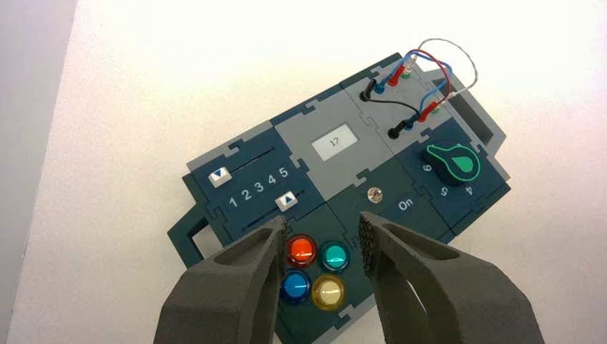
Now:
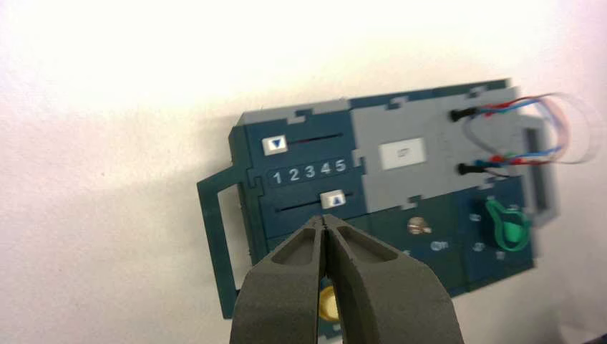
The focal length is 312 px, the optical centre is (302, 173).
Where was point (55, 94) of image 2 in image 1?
[242, 85]
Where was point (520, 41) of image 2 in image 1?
[582, 88]
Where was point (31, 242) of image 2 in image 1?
hidden
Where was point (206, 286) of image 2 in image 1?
hidden
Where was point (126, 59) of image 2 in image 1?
[288, 70]
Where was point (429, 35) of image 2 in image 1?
[501, 77]
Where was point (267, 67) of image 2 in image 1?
hidden
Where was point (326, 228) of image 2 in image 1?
on the gripper
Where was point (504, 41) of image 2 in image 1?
[567, 87]
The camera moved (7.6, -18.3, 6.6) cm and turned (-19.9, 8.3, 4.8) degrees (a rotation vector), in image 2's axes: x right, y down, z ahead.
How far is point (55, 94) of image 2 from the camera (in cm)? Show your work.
Same point in image 1: (242, 85)
Lens distortion: small
With the camera's turn undone = (242, 85) rotated by (19.9, -8.3, -4.8) degrees = (163, -50)
Disparity in y = -50 - 94 = -144 px
Pixels from centre = -50 - 173 = -223 px
Depth = (focal length * move down - pixels from centre * move ahead) / disparity = (312 * (-18.3) - (-223) * 6.6) / (-144) = (-5709.6 - (-1471.8)) / (-144) = -4237.8 / (-144) = 29.4 cm
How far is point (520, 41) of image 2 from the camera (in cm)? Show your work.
Same point in image 1: (582, 88)
Lens distortion: small
With the camera's turn undone = (582, 88) rotated by (19.9, -8.3, -4.8) degrees = (536, -52)
Disparity in y = -52 - 41 = -93 px
Pixels from centre = -52 - 173 = -225 px
Depth = (focal length * move down - pixels from centre * move ahead) / disparity = (312 * (-18.3) - (-225) * 6.6) / (-93) = (-5709.6 - (-1485)) / (-93) = -4224.6 / (-93) = 45.4 cm
